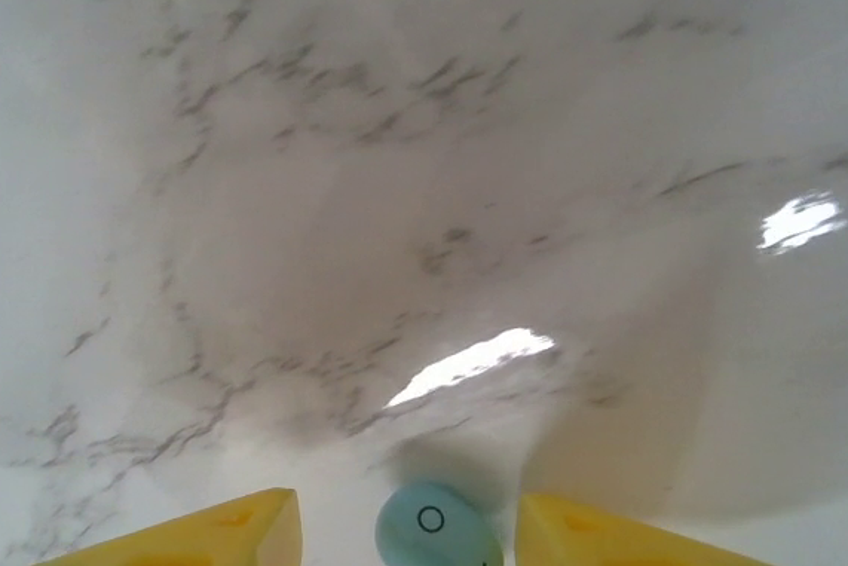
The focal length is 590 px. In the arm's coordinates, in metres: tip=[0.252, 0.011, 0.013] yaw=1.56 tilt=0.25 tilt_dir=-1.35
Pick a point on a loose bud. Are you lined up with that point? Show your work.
Loose bud: pixel (440, 545)
Where the gripper would land: (412, 503)
Offset right in the image: about 0.006 m
Offset up in the image: about -0.005 m
Image right, in the arm's axes = (cos(yaw), sin(yaw)) = (cos(1.56), sin(1.56)) = (0.011, 1.000)
Image up, in the arm's axes = (-sin(yaw), cos(yaw)) = (-1.000, 0.011)
Move = offset right * image right + offset up * image up = 0.006 * (0.011, 1.000) + (-0.005) * (-1.000, 0.011) = (0.005, 0.006) m
New position = tip + move = (0.252, 0.011) + (0.005, 0.006) = (0.257, 0.017) m
Distance to move = sqrt(0.005^2 + 0.006^2) = 0.008 m
Lined up (within 0.02 m)? 0.008 < 0.02, so yes
